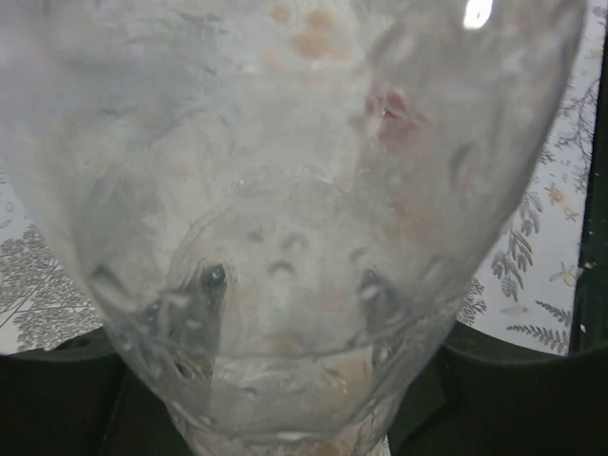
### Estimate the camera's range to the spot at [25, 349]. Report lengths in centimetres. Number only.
20

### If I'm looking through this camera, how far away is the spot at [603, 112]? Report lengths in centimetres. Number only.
30

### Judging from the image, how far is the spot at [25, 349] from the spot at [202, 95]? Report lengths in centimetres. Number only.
20

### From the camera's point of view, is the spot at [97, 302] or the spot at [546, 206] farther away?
spot at [546, 206]

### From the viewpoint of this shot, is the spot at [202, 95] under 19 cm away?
no

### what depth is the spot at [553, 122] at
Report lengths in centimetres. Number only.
30

